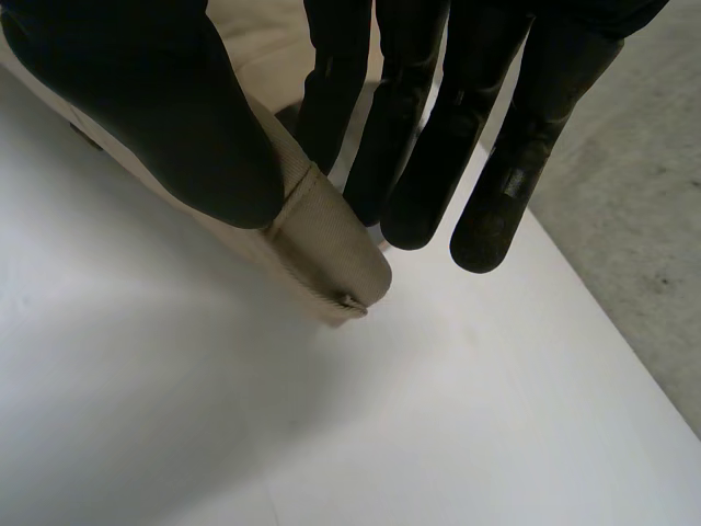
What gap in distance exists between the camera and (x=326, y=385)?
0.21 metres

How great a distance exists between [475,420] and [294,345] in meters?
0.13

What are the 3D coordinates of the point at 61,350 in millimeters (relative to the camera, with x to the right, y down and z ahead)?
(-99, 32, 149)

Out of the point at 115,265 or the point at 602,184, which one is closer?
the point at 115,265

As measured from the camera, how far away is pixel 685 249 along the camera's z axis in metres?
0.51

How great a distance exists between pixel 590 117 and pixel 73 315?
634 millimetres

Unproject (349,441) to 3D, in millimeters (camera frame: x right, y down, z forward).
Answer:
(2, 84, 200)

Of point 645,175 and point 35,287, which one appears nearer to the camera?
point 35,287

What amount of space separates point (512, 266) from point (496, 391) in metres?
0.19

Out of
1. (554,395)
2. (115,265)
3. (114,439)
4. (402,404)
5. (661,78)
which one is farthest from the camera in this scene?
(661,78)

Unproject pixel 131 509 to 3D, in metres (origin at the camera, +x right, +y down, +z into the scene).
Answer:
(-0.067, 0.078, 0.134)

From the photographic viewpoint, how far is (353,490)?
0.609 ft

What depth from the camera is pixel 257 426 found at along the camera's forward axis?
6.97 inches

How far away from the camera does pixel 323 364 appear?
8.58 inches

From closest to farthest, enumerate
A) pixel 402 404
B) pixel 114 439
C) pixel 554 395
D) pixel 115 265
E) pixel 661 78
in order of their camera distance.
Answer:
pixel 114 439 → pixel 115 265 → pixel 402 404 → pixel 554 395 → pixel 661 78

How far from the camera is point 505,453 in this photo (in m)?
0.26

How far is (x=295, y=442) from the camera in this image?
18.3 cm

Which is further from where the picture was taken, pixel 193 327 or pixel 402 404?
pixel 402 404

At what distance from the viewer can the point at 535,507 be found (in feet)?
0.82

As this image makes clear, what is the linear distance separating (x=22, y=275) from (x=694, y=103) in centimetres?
65.4

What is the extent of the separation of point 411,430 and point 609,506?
18.6 cm

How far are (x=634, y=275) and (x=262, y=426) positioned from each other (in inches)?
21.43

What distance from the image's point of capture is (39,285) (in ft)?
0.52
